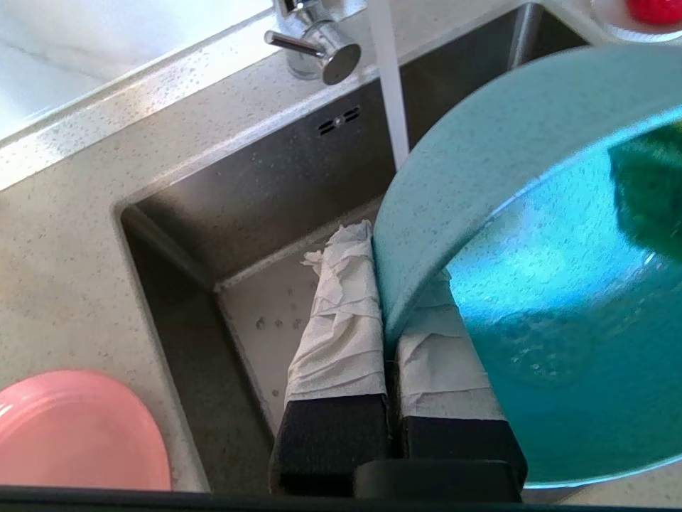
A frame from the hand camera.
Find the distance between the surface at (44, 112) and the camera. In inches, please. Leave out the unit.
18.7
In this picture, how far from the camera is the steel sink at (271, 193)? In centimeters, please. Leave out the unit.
56.6
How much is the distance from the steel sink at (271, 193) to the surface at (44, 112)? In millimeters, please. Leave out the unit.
255
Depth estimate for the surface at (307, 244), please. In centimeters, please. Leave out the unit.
67.0
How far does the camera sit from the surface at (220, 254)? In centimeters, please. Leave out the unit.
60.5
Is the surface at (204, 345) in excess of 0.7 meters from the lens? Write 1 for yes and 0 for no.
0
